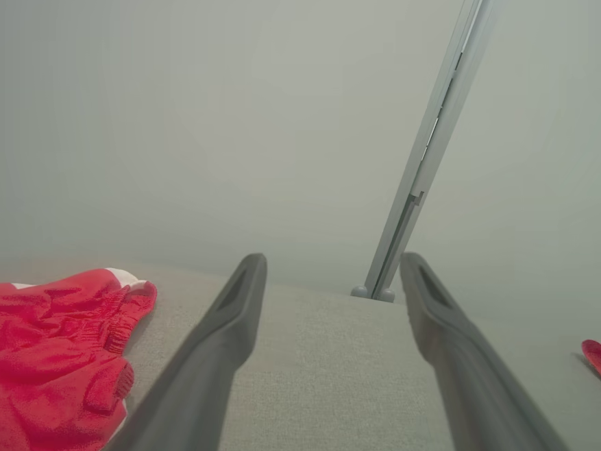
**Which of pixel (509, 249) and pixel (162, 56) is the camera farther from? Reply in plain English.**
For pixel (509, 249) versus pixel (162, 56), the deeper object is pixel (509, 249).

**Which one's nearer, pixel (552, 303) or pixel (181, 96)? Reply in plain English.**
Of pixel (552, 303) and pixel (181, 96), the one in front from the camera's view is pixel (181, 96).

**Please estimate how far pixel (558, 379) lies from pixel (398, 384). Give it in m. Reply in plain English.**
Measured point to point, pixel (558, 379) and pixel (398, 384) are 0.256 m apart.

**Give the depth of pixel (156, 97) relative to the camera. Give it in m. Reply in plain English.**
The distance between the lens and pixel (156, 97) is 0.578 m.

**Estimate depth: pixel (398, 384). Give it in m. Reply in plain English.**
The camera depth at pixel (398, 384) is 0.346 m.

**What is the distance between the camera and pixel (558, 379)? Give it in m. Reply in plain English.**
The camera is separated from pixel (558, 379) by 0.415 m.

